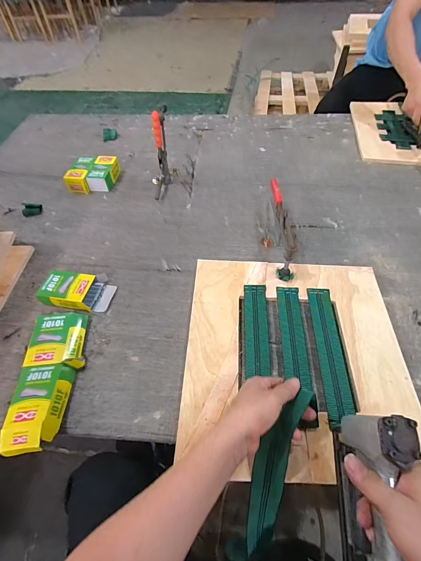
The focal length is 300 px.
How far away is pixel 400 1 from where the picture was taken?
3.346ft

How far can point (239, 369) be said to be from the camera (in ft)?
1.80

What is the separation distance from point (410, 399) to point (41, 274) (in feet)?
2.65

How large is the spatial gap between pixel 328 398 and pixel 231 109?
240.0 cm

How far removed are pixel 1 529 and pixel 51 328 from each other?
2.432 ft

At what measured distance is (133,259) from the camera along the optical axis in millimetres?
745

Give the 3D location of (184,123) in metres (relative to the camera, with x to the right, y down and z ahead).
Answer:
(-0.101, -0.619, 1.166)

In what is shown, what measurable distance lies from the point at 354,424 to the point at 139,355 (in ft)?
1.27

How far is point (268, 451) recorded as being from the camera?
43.5 cm

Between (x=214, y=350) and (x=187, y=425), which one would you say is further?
(x=214, y=350)

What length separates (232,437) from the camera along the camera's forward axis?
14.53 inches

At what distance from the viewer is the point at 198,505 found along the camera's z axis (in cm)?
33.8

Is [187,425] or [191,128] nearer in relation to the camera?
[187,425]

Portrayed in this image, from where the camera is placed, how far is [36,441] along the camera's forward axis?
0.46 m

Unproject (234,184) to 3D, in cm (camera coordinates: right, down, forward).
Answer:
(7.5, -30.3, 92.8)

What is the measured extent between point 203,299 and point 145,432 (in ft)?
0.90

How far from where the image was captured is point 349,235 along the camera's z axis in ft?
2.51

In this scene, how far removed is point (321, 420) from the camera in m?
0.49

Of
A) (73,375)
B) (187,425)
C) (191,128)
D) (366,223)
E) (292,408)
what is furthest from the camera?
(191,128)

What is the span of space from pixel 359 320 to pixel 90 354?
542 millimetres

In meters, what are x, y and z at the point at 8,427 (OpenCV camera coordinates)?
(-0.327, 0.237, 0.477)

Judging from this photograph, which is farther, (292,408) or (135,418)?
(135,418)

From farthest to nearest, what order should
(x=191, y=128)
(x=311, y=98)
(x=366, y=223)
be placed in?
1. (x=311, y=98)
2. (x=191, y=128)
3. (x=366, y=223)
